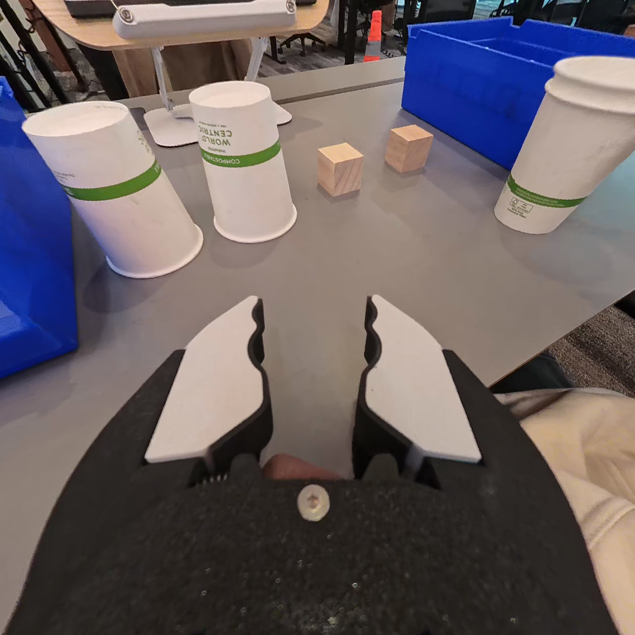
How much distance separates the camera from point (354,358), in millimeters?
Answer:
194 millimeters.
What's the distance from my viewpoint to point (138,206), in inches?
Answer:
8.0 inches.
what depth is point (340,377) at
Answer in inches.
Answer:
7.3 inches.
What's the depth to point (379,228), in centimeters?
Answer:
28.3 centimeters.
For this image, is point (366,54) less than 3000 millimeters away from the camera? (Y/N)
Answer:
Y.
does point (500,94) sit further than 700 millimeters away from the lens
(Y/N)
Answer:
N.
